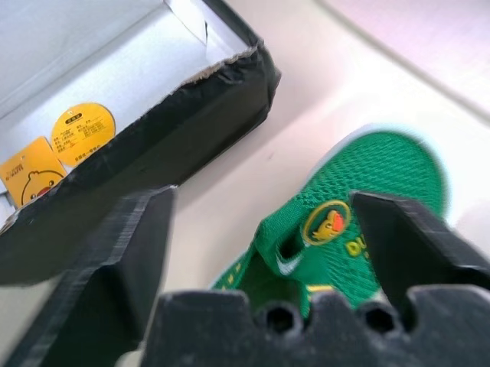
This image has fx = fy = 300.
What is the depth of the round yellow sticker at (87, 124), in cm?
21.0
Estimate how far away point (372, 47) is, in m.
0.19
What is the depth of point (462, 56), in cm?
18.1
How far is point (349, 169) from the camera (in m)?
0.15
